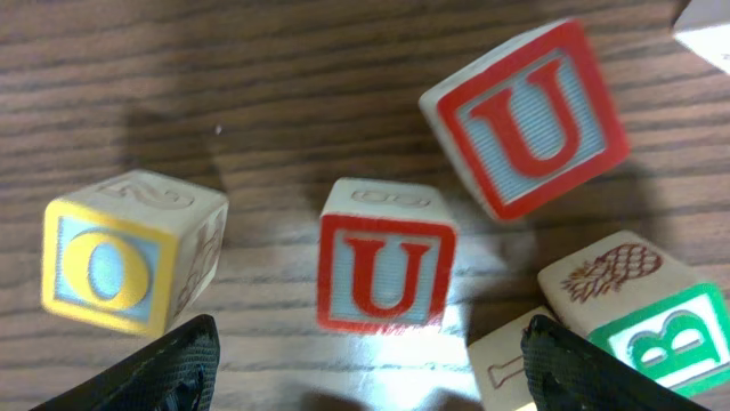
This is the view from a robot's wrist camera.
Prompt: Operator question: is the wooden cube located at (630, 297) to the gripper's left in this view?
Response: No.

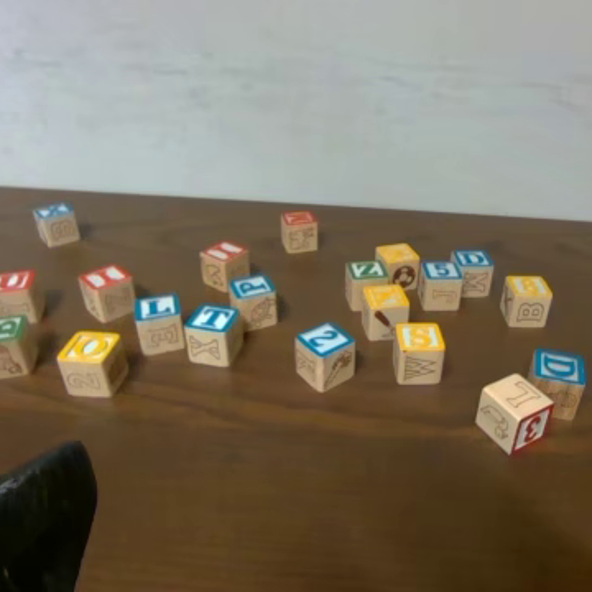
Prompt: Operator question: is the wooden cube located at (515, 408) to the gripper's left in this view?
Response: No.

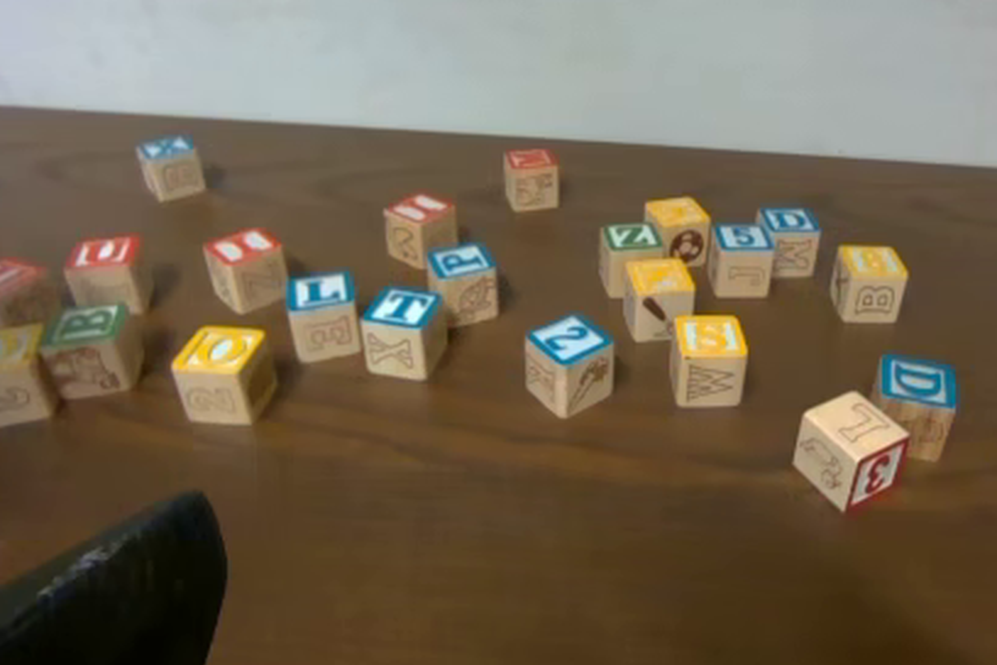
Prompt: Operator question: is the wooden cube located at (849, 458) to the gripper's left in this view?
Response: No.

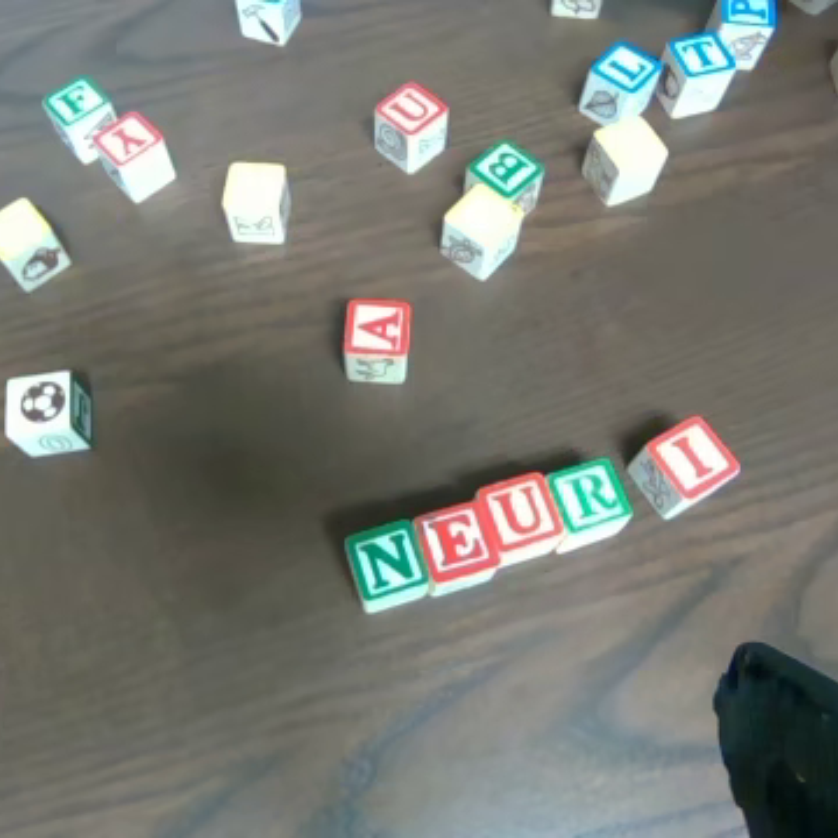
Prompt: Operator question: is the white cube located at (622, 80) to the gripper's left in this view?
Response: No.

